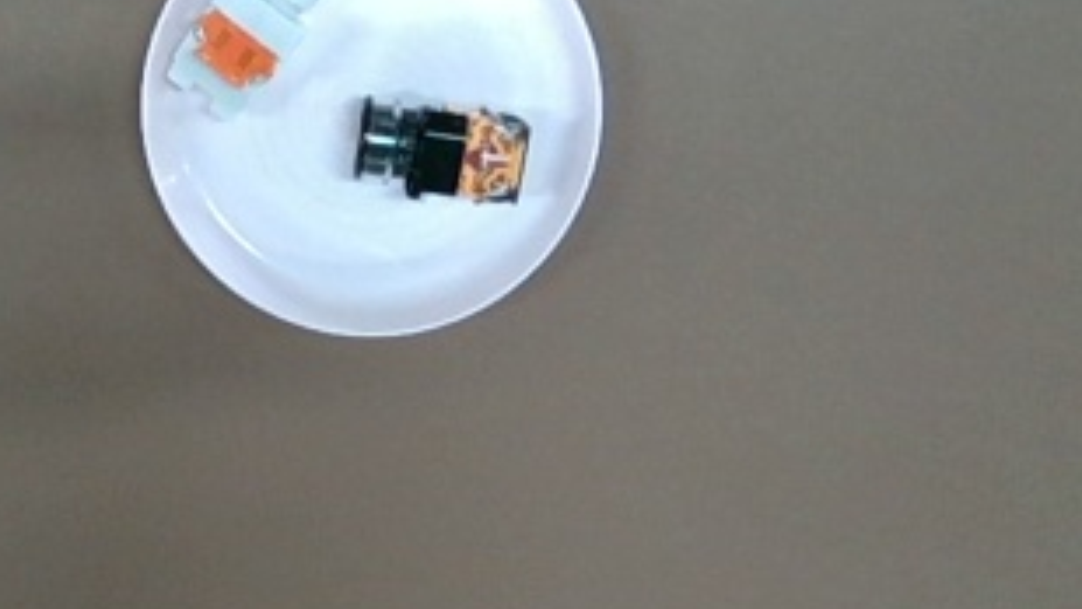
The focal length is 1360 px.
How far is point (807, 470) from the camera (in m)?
0.586
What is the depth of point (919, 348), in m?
0.575
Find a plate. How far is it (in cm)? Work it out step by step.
Location: (442, 8)
Edges: (141, 106), (600, 106)
Apparent size = 600 - 141 = 459 px
True size ~ 18.5 cm
Depth = focal length * true size / apparent size = 1360 * 18.5 / 459 = 54.8 cm
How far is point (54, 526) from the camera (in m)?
0.598
